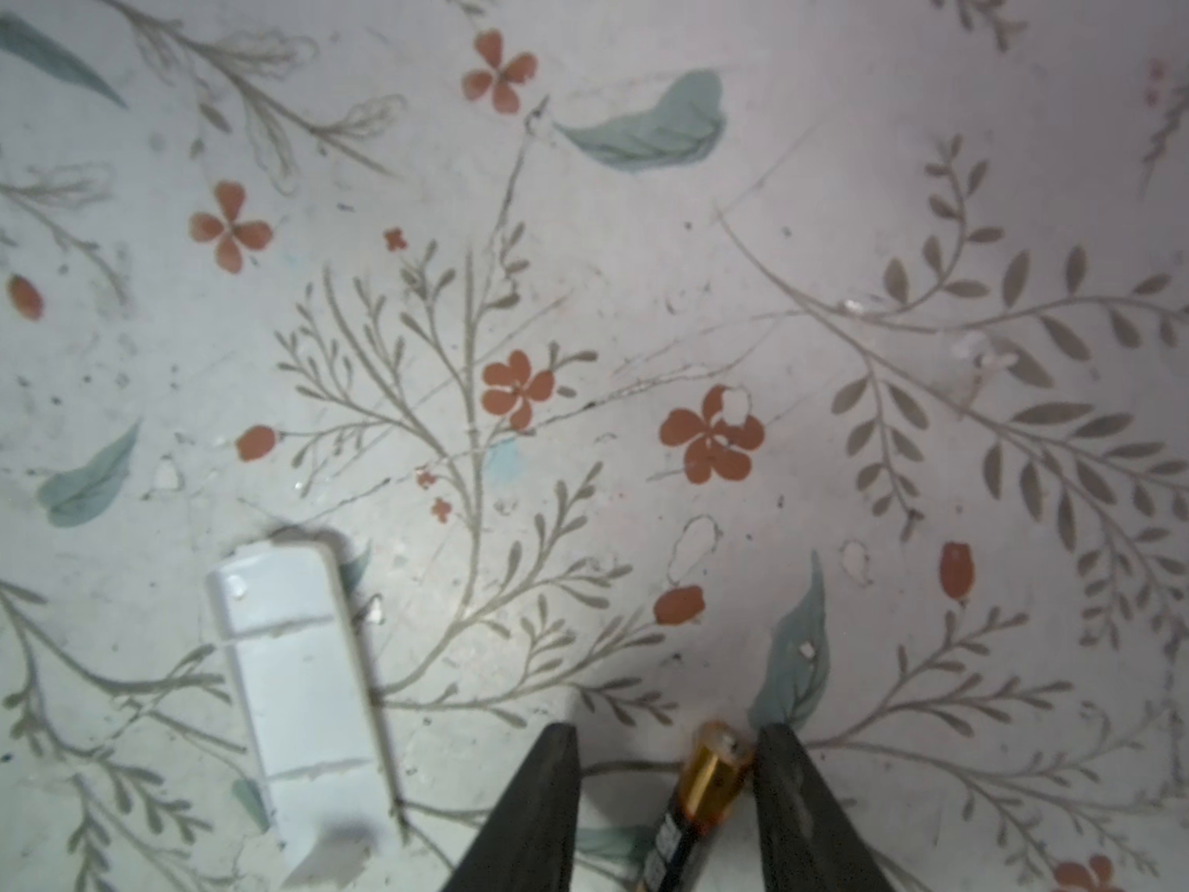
| estimated width of the small white battery cover | 2.5 cm |
| the small white battery cover end-to-end length | 5.9 cm |
